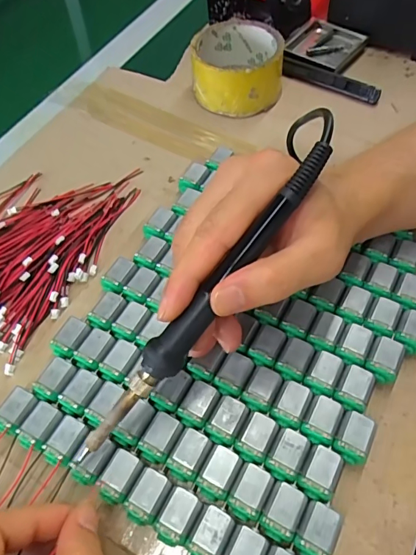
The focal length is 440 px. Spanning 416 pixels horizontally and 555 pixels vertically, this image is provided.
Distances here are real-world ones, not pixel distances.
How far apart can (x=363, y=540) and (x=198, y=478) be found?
0.094 m

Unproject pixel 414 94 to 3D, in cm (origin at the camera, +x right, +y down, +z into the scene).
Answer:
(20.0, -17.8, 42.6)

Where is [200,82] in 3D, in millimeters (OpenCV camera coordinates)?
(-7, -181, 407)

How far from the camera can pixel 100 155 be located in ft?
1.319

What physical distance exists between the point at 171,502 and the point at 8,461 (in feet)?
0.347

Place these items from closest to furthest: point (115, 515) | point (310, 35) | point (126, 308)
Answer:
point (115, 515), point (126, 308), point (310, 35)

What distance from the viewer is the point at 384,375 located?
26.8 cm

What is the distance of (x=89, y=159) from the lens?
0.399 meters

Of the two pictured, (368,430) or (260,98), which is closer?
(368,430)

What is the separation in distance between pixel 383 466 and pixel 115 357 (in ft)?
0.567

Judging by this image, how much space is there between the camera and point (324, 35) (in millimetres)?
481

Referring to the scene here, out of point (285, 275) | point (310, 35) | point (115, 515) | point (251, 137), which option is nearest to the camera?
point (285, 275)

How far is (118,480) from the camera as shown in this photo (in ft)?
0.792

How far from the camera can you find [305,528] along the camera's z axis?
0.744 ft

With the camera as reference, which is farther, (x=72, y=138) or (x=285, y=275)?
(x=72, y=138)

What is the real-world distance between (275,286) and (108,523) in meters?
0.162

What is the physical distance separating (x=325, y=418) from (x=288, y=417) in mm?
21

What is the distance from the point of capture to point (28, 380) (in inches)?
11.36

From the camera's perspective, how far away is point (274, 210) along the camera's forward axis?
8.52 inches

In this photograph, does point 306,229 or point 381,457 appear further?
point 381,457

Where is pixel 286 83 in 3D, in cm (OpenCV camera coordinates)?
(8.1, -19.9, 45.1)

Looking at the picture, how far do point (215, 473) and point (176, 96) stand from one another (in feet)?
1.173

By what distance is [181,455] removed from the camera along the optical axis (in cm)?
24.6
